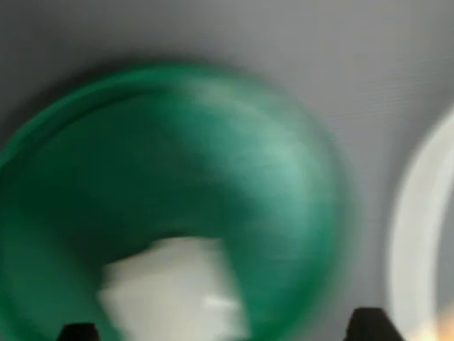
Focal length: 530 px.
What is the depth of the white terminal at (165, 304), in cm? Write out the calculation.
Actual size ≈ 3.3 cm
Endpoints: (114, 323), (232, 281)
Apparent size = √((232 − 114)² + (323 − 281)²) = 125 px
Distance = focal length × actual size / apparent size = 530 × 3.3 / 125 = 14.0 cm
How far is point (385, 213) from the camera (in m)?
0.137
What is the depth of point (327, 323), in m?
0.150
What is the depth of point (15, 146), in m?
0.119
